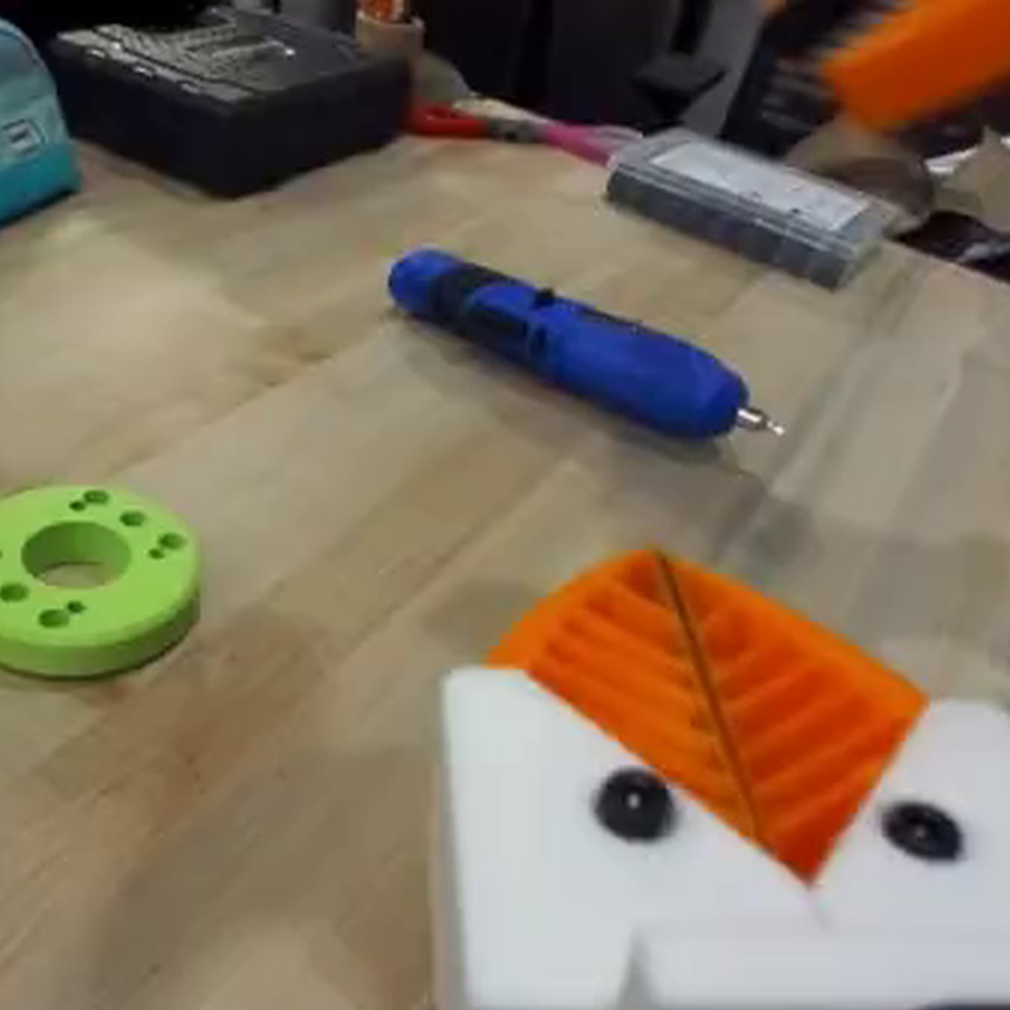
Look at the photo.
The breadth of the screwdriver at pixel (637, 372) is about 42 mm.
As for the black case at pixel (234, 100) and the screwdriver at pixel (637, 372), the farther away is the black case.
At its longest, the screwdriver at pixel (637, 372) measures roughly 230 mm.
